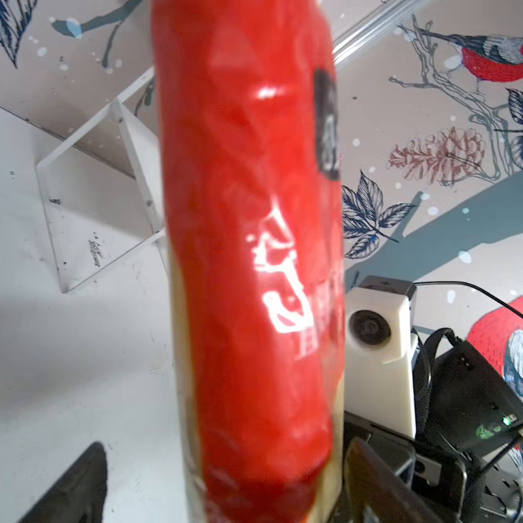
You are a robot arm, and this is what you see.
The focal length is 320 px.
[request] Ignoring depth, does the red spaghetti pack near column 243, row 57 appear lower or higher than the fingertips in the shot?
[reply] Higher.
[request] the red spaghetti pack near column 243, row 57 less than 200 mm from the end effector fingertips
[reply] Yep.
